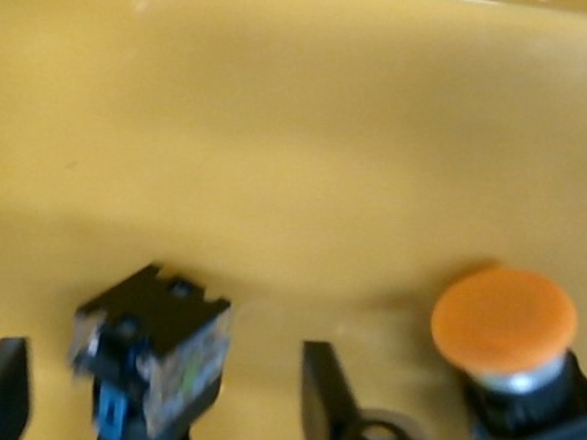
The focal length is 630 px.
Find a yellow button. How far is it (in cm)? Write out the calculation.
Position in the image: (506, 319)
Edges: (504, 267), (504, 374)
Span in the image = 374 - 267 = 107 px
True span: about 3.1 cm
Depth = focal length * true span / span in the image = 630 * 3.1 / 107 = 18.3 cm
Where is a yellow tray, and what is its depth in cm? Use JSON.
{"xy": [50, 57], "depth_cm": 17.3}
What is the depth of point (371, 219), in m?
0.190
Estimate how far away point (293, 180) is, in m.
0.185
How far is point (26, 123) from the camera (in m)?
0.178
